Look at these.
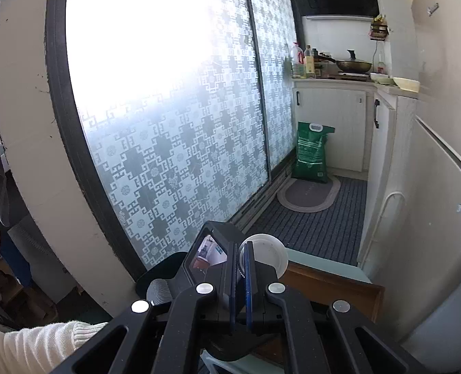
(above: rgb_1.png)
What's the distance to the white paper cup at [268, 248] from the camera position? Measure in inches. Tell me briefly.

5.1 in, roughly.

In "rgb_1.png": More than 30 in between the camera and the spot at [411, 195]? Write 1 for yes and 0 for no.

0

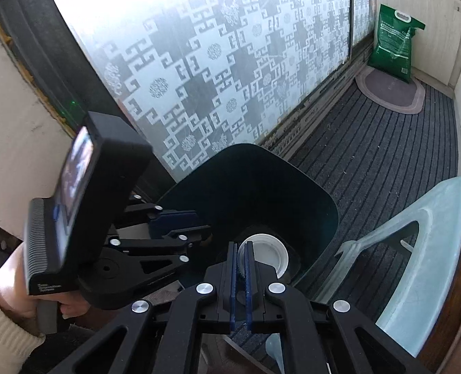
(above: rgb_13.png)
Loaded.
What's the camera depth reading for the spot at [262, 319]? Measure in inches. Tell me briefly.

Maybe 2.6 in.

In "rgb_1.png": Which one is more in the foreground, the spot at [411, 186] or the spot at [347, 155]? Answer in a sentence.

That would be the spot at [411, 186].

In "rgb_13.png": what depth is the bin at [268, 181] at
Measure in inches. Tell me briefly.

Approximately 14.4 in.

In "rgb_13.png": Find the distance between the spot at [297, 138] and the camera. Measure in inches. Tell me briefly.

24.6 in.

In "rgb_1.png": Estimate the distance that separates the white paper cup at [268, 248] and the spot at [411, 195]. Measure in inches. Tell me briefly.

Somewhere around 17.3 in.

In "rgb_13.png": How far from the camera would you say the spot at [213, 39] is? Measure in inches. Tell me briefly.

10.5 in.

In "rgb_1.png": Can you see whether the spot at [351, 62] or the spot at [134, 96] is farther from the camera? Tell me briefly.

The spot at [351, 62].

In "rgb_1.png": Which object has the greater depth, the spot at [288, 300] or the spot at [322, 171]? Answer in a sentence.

The farther one is the spot at [322, 171].

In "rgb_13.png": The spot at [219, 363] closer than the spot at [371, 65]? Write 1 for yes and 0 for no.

1

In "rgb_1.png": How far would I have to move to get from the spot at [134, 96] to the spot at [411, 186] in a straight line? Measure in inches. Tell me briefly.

~29.3 in

